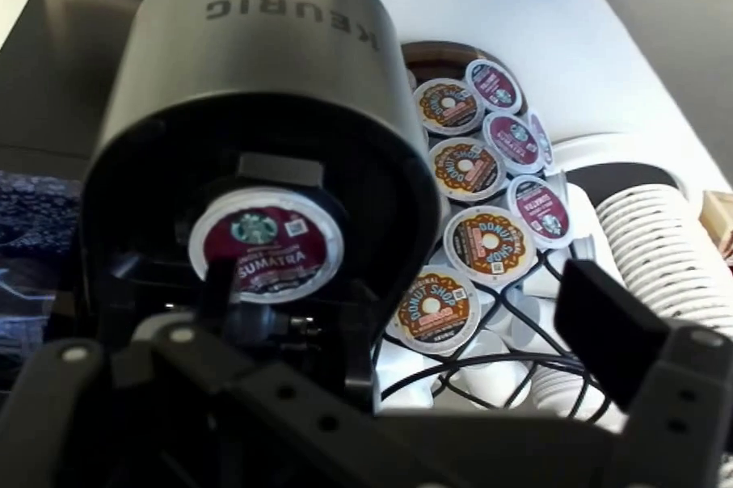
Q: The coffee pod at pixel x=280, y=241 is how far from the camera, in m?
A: 0.190 meters
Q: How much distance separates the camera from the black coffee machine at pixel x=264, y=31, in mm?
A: 176 millimeters
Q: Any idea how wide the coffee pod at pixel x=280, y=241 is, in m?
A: 0.050 meters
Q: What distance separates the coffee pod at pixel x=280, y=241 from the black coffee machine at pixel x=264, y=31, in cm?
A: 6.4 centimeters
